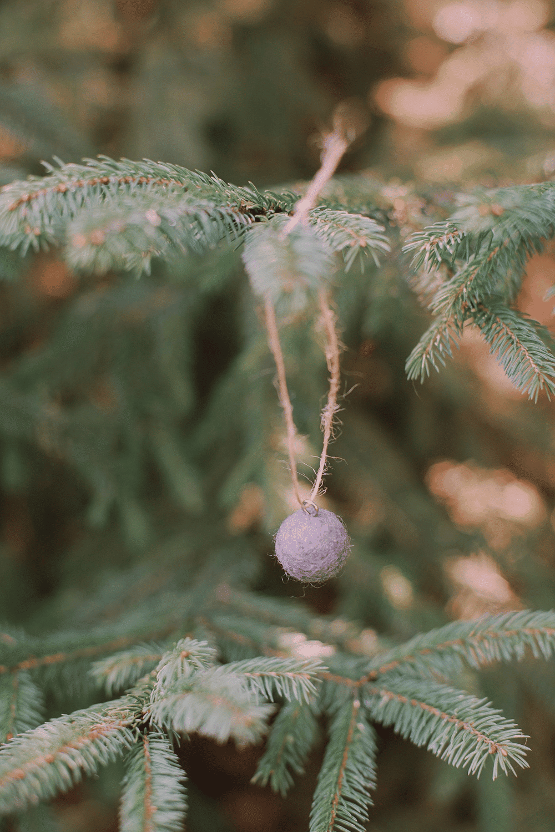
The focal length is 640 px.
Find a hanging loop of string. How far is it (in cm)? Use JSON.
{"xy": [328, 326], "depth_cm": 17.4}
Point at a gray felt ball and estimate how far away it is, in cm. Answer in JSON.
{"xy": [312, 545], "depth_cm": 19.0}
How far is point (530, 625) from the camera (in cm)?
21.5
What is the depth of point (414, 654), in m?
0.234
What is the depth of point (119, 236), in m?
0.183
